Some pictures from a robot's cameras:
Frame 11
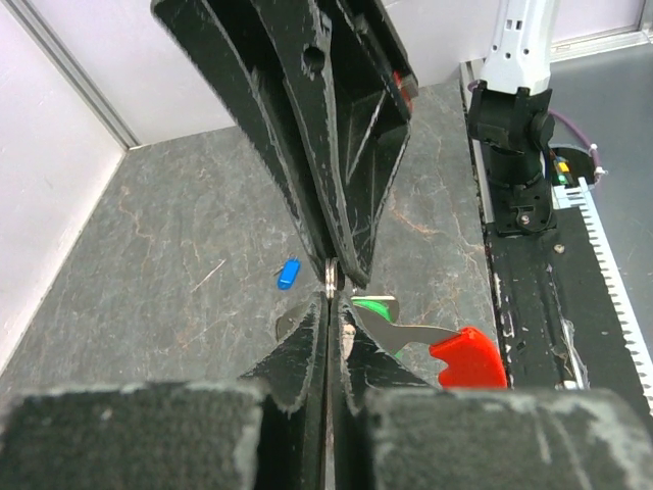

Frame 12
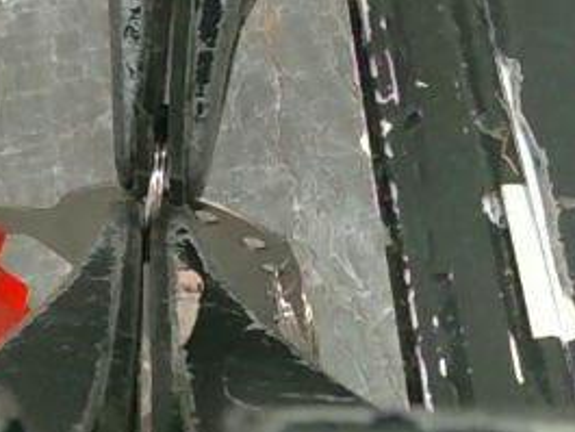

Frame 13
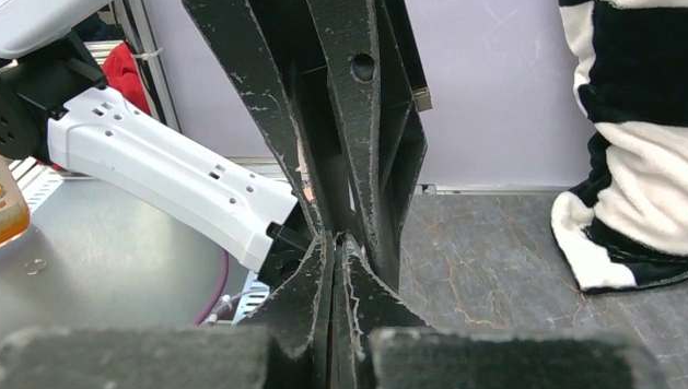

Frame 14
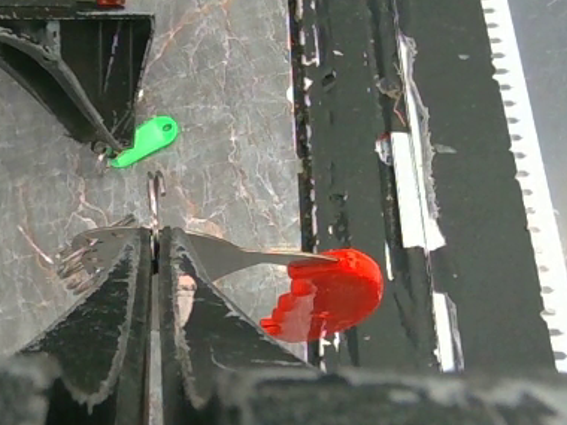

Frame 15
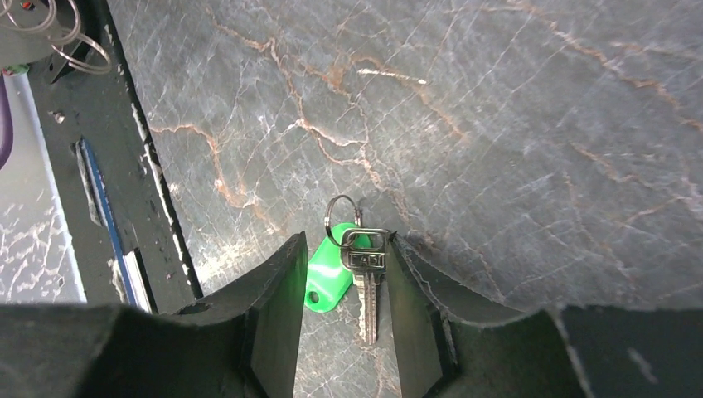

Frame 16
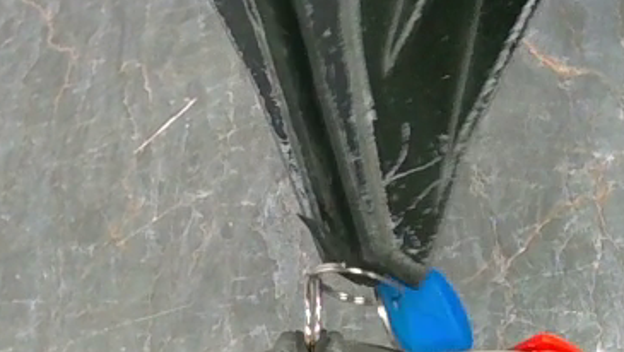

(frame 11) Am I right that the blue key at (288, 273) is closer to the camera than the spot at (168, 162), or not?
yes
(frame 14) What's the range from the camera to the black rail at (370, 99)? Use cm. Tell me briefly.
Roughly 40 centimeters from the viewpoint.
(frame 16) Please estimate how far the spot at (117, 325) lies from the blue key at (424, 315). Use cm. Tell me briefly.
About 42 centimeters, straight-line.
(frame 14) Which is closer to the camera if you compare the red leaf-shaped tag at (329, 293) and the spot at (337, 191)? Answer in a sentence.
The red leaf-shaped tag at (329, 293) is the nearer one.
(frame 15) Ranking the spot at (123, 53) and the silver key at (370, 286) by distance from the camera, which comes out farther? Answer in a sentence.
The spot at (123, 53) sits farther back.
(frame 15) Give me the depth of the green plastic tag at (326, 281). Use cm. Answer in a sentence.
It's 16 centimeters away.
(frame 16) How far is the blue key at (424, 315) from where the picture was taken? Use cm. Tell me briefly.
Close to 15 centimeters.
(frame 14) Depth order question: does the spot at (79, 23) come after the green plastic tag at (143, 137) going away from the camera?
no
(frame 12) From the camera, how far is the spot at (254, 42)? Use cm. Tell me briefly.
49 centimeters, roughly.
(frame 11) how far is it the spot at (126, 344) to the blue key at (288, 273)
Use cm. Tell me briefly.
Somewhere around 25 centimeters.
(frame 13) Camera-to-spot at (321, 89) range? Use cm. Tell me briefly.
Approximately 17 centimeters.
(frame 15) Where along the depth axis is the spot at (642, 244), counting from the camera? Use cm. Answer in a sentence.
The depth is 12 centimeters.
